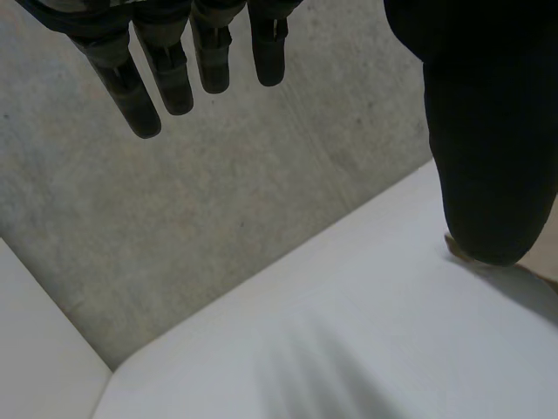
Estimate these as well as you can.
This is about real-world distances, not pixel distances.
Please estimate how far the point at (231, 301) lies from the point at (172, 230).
17.3 centimeters
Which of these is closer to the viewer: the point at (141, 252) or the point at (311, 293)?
the point at (311, 293)
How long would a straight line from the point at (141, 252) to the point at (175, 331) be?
16.0 centimeters
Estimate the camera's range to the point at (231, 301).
62.8 centimeters
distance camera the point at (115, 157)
60.3 centimeters
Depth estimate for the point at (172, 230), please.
64.0 centimeters
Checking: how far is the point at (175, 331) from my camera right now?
64.0 centimeters
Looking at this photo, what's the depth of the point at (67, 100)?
57.6 centimeters
